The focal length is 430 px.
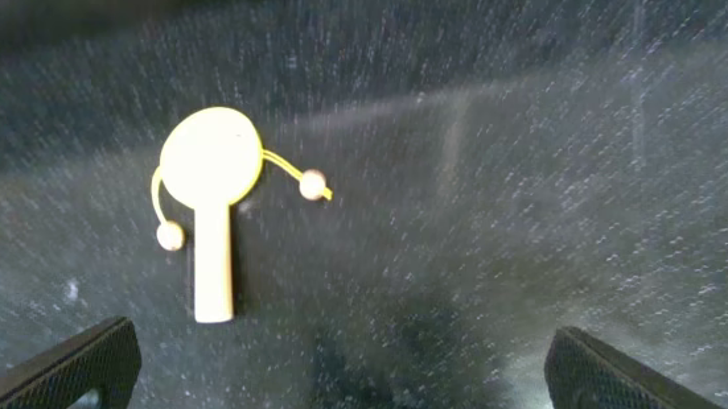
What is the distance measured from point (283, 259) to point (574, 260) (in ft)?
0.40

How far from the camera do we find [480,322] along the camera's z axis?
0.571 feet

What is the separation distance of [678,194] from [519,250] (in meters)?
0.07

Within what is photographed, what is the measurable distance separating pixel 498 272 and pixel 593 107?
86 mm

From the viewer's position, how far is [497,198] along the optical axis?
0.618ft

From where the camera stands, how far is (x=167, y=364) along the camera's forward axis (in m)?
0.18

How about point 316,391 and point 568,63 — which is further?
point 568,63

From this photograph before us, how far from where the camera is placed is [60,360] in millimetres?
74

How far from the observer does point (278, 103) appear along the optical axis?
0.710 feet

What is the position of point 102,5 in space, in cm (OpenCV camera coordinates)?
(-15.8, -12.0, 25.0)

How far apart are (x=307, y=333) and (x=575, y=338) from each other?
114mm

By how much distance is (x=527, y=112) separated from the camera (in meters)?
0.20

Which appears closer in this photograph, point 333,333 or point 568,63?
point 333,333

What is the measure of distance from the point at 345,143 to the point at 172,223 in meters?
0.09

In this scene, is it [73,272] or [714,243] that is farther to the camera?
[73,272]

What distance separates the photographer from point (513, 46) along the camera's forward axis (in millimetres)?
209

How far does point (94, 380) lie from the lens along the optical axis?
0.258ft

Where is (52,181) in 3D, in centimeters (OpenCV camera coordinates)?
(-16.6, -1.2, 22.0)

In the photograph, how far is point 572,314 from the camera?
0.17 metres

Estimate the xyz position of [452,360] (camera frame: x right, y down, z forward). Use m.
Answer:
(0.034, 0.061, 0.171)
